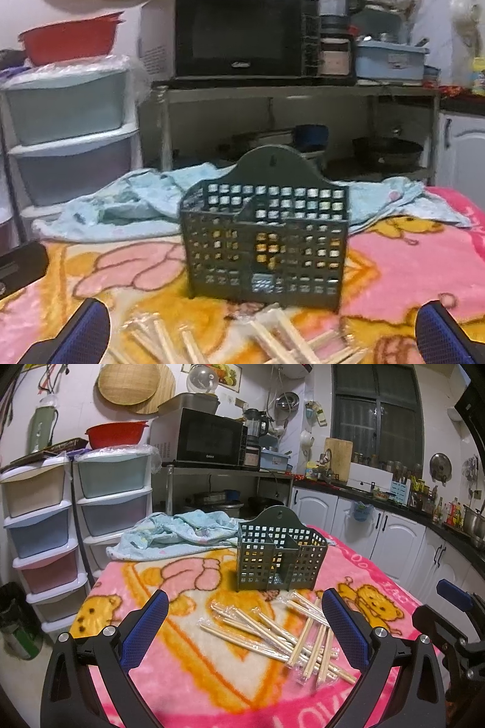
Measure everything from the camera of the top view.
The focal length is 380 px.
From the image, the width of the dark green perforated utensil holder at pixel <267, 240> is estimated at eighteen centimetres.
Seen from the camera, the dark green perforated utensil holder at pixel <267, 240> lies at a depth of forty centimetres.
